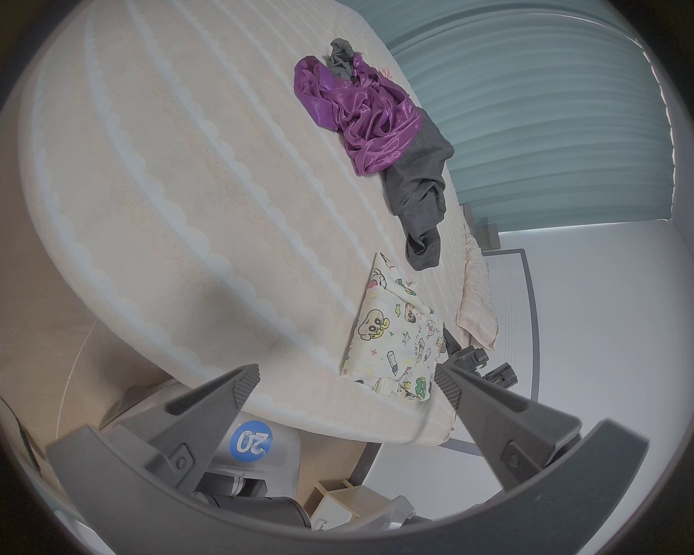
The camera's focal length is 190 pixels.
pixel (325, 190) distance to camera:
0.24 metres.
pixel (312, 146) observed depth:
0.22 metres.
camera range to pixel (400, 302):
0.29 metres.
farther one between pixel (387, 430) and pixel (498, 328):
Pixel (498, 328).
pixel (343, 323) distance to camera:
0.24 metres.
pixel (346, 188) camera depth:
0.27 metres.
